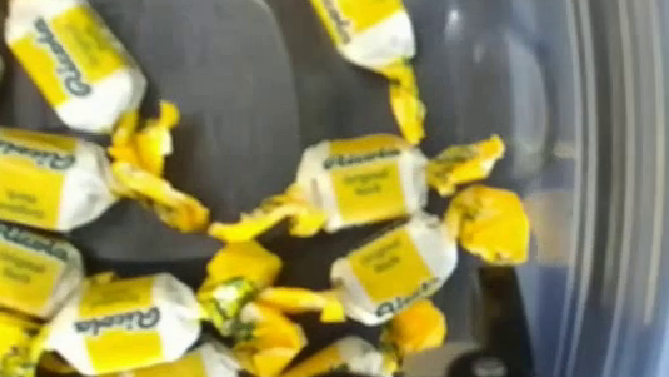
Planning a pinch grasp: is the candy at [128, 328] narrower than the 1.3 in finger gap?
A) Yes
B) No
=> A)
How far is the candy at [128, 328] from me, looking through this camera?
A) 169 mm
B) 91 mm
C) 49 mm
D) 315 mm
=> A)
